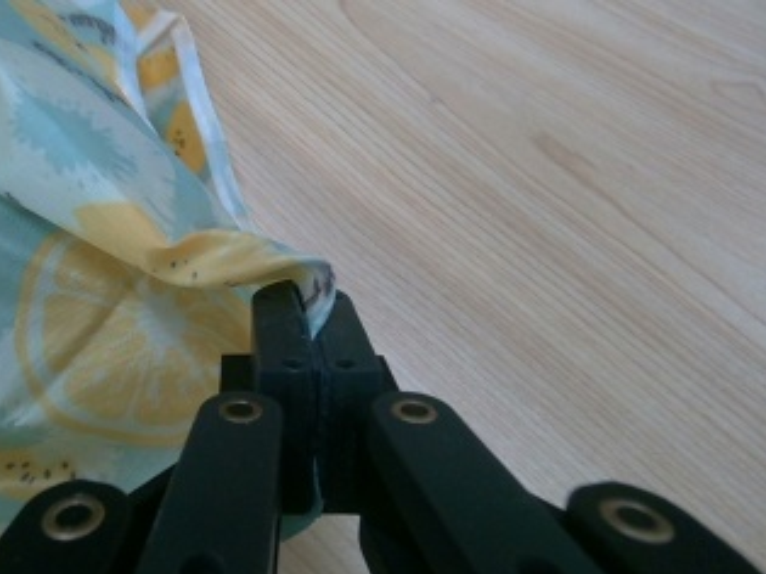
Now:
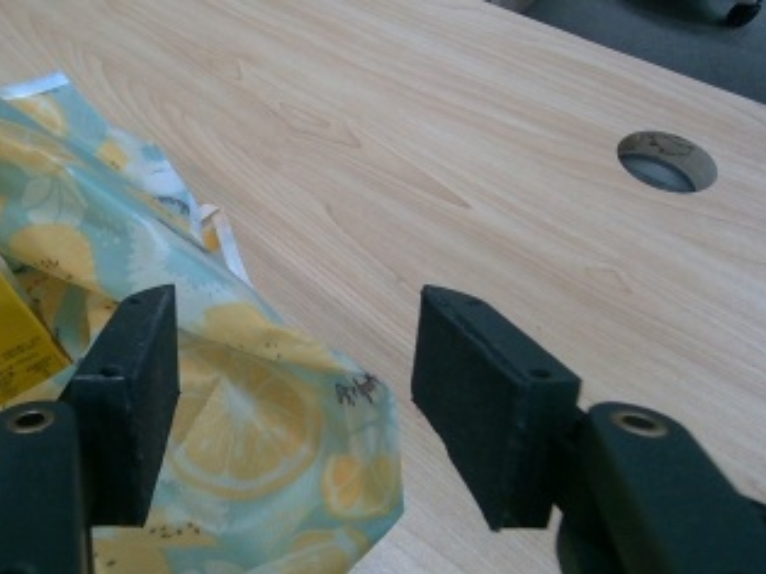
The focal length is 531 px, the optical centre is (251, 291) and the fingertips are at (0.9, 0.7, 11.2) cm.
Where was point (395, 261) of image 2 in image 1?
[430, 74]
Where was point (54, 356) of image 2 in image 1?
out of view
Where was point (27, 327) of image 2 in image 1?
out of view
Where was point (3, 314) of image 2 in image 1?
out of view
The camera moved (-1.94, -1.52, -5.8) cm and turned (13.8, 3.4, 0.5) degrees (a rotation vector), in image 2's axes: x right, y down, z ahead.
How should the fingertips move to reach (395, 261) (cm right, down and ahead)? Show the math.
In image 1: (430, 74)
Lens distortion: small
Without the rotation = (430, 74) rotated by (-13.8, -3.4, -0.5) degrees = (384, 213)
Parallax in y = 213 - 261 = -48 px
Pixels from centre = 213 - 291 = -78 px
Depth = (focal length * move down - pixels from centre * move ahead) / parallax = (531 * (-1.52) - (-78) * (-5.8)) / (-48) = (-807.12 - 452.4) / (-48) = -1259.52 / (-48) = 26.2 cm
Right of the camera = (x - centre x) * depth / focal length = (395 - 251) * 26.2 / 531 = 7.1 cm
Down from the camera = (y - centre y) * depth / focal length = (261 - 291) * 26.2 / 531 = -1.5 cm
Offset = (right, down, depth) - fingertips = (7.1, -1.5, 26.2) - (0.9, 0.7, 11.2) = (6.2, -2.2, 15.0) cm
If I closed now, would that point be between the fingertips? no
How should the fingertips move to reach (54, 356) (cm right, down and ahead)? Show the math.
In image 1: out of view, so can't triangulate
Estimated depth ≈ 16.9 cm
Right of the camera = (x - centre x) * depth / focal length = (54 - 251) * 16.9 / 531 = -6.3 cm
Down from the camera = (y - centre y) * depth / focal length = (356 - 291) * 16.9 / 531 = 2.1 cm
Offset = (right, down, depth) - fingertips = (-6.3, 2.1, 16.9) - (0.9, 0.7, 11.2) = (-7.2, 1.4, 5.7) cm
If I closed now, would that point be between the fingertips? no
